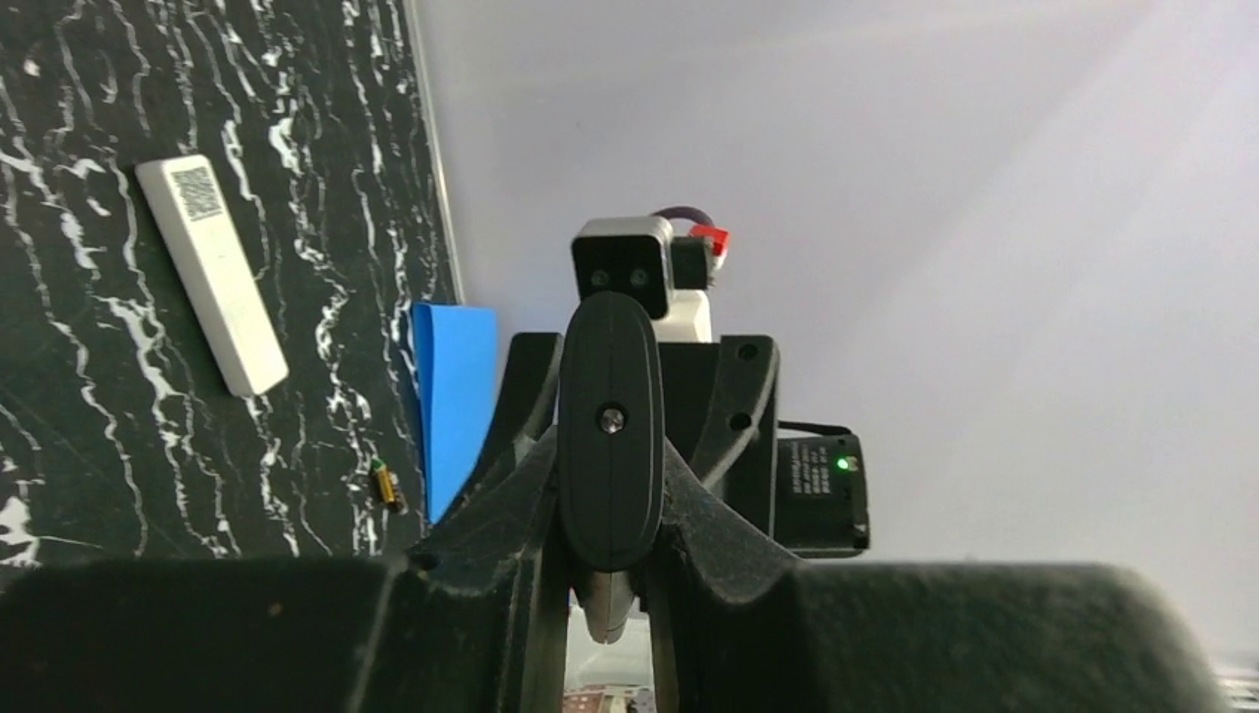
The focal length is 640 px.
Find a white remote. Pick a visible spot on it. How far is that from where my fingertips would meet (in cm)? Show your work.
Where the fingertips would meet: pixel (607, 439), depth ≈ 14.9 cm
White remote: pixel (177, 178), depth ≈ 36.4 cm
Forward = object depth − fingertip depth = 36.4 − 14.9 = 21.5 cm
Right of the fingertips ≈ -25.1 cm
Down from the fingertips ≈ -12.3 cm
Total distance = √(forward² + right² + down²) = √(21.5² + (-25.1)² + (-12.3)²) = 35.3 cm
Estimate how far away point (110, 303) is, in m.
0.343
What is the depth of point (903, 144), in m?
0.669
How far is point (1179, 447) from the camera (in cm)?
69.6
